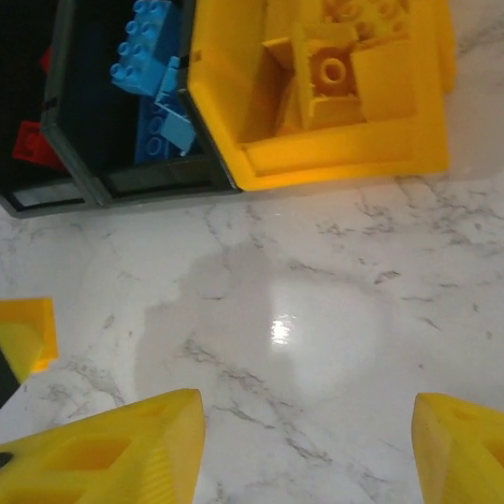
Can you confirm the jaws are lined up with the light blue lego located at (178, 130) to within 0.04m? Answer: nope
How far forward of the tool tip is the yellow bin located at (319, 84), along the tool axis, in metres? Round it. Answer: 0.17m
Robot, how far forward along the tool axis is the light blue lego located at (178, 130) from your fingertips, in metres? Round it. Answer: 0.21m
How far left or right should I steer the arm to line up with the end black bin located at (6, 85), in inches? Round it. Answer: left by 10in
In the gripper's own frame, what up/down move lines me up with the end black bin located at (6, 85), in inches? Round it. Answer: up by 2in
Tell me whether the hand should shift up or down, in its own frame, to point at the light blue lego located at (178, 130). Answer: up
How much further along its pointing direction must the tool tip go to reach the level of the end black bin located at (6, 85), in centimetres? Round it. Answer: 30cm
